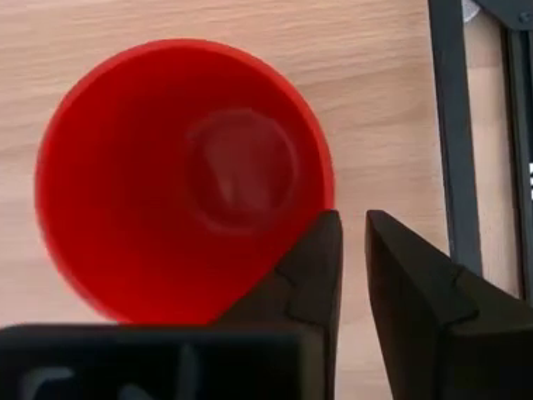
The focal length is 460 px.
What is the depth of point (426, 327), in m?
0.066
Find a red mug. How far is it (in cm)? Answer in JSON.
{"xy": [183, 176], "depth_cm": 20.2}
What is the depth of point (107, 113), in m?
0.148
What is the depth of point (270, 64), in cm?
22.1
